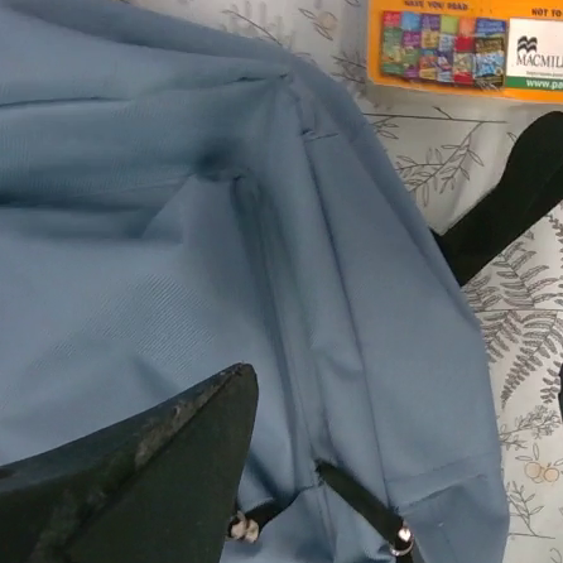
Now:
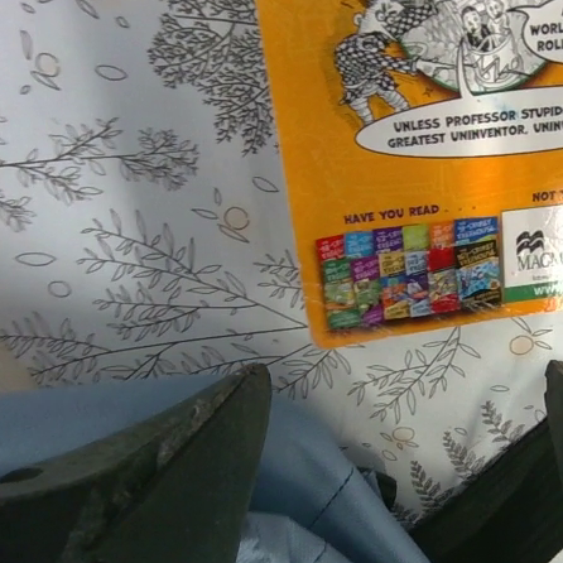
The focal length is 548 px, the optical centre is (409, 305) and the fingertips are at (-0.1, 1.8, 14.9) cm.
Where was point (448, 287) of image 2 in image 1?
[466, 66]
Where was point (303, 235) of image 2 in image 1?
[375, 5]
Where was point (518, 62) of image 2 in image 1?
out of view
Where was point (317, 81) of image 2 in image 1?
out of view
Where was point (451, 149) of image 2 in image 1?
out of view
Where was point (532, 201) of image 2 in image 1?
[531, 14]
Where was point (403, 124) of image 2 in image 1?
out of view
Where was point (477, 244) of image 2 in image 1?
[490, 38]
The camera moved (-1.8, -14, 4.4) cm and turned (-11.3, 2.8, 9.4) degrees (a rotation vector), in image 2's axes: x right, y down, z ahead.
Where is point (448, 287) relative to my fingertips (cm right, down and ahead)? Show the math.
Match in image 1: (466, 66)
Lens distortion: small
Corrected for the turn = (466, 66) rotated by (11.3, -2.8, -9.4) degrees = (390, -80)
Disparity in y = -80 - 287 = -367 px
Pixels from centre = -80 - 305 = -385 px
Depth = (focal length × move down - pixels from centre × move ahead) / disparity = (548 × (-14) - (-385) × 4.4) / (-367) = (-7672 - (-1694)) / (-367) = -5978 / (-367) = 16.3 cm
Right of the camera = (x - centre x) × depth / focal length = (448 - 409) × 16.3 / 548 = 1.2 cm
Down from the camera = (y - centre y) × depth / focal length = (287 - 305) × 16.3 / 548 = -0.5 cm
From the fingertips = (right, down, depth) - fingertips = (1.2, -0.5, 16.3) - (-0.1, 1.8, 14.9) = (1.3, -2.3, 1.4) cm
Would the fingertips close on that exact spot? no
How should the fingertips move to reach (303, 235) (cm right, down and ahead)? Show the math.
Match in image 1: (375, 5)
Lens distortion: small
Corrected for the turn = (375, 5) rotated by (11.3, -2.8, -9.4) degrees = (275, -143)
Disparity in y = -143 - 235 = -378 px
Pixels from centre = -143 - 305 = -448 px
Depth = (focal length × move down - pixels from centre × move ahead) / disparity = (548 × (-14) - (-448) × 4.4) / (-378) = (-7672 - (-1971.2)) / (-378) = -5700.8 / (-378) = 15.1 cm
Right of the camera = (x - centre x) × depth / focal length = (303 - 409) × 15.1 / 548 = -2.9 cm
Down from the camera = (y - centre y) × depth / focal length = (235 - 305) × 15.1 / 548 = -1.9 cm
From the fingertips = (right, down, depth) - fingertips = (-2.9, -1.9, 15.1) - (-0.1, 1.8, 14.9) = (-2.8, -3.7, 0.2) cm
Would the fingertips close on that exact spot? no
